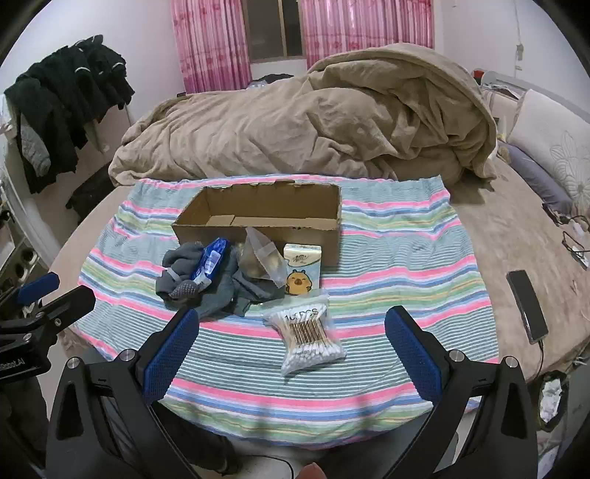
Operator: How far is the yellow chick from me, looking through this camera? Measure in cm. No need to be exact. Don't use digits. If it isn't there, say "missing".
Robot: Twenty-eight centimetres.
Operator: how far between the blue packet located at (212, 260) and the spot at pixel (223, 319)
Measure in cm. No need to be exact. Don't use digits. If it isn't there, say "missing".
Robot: Eight centimetres.
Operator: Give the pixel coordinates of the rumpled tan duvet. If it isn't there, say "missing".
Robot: (313, 122)
